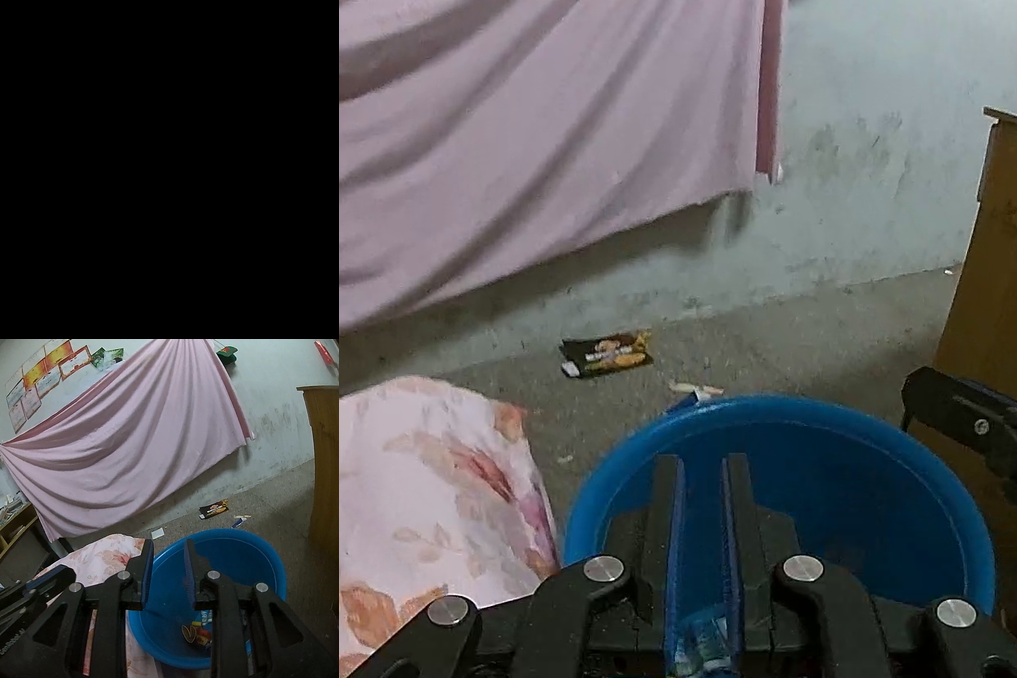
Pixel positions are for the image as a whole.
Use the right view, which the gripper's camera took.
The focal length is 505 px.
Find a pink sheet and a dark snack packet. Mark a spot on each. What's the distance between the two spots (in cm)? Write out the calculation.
Pink sheet: at (406, 101), depth ≈ 76.6 cm
Dark snack packet: at (606, 354), depth ≈ 125.3 cm
Gap in the image plane ≈ 59.0 cm
Depth gap = 125.3 - 76.6 = 48.7 cm
Straight-line distance = sqrt(gap in the image plane^2 + depth gap^2) = sqrt(59.0^2 + 48.7^2) = 76.5 cm
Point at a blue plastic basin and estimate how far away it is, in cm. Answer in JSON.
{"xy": [856, 470], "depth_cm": 38.0}
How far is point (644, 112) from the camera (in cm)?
99.3
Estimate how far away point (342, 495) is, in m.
0.225
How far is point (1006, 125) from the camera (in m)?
0.593
